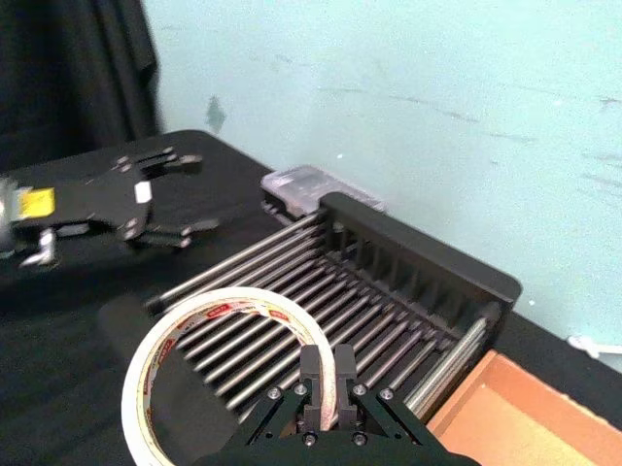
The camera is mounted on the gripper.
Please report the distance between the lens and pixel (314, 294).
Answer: Roughly 412mm.
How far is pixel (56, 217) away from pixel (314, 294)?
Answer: I'd say 245mm.
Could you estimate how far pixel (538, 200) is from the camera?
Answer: It's about 356mm away.
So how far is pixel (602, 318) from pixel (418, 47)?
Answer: That's roughly 318mm.
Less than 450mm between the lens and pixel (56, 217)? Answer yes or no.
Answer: yes
